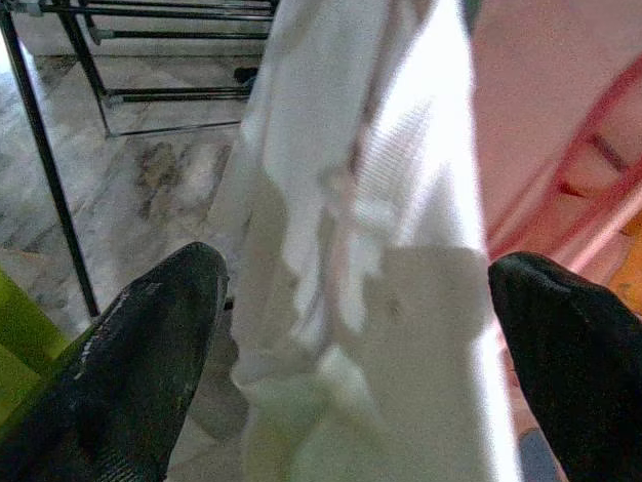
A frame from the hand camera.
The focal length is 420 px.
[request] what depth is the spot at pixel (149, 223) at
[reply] Approximately 950 millimetres.
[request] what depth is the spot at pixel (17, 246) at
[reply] Approximately 880 millimetres.
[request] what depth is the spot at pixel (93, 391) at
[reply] Approximately 57 millimetres.
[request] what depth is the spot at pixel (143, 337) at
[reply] Approximately 65 millimetres.
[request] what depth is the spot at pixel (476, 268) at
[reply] Approximately 103 millimetres.
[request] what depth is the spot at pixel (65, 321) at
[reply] Approximately 802 millimetres.
